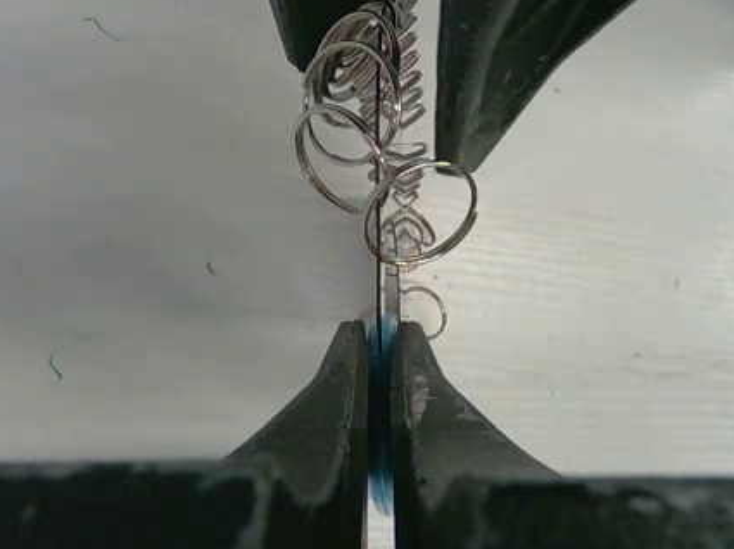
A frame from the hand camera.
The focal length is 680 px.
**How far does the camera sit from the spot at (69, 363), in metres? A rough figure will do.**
0.25

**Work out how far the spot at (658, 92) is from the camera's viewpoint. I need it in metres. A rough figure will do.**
0.32

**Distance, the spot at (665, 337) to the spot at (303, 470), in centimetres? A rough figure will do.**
27

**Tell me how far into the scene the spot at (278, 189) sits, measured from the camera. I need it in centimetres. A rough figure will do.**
28

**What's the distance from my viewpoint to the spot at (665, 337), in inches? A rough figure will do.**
12

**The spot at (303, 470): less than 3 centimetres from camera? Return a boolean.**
false

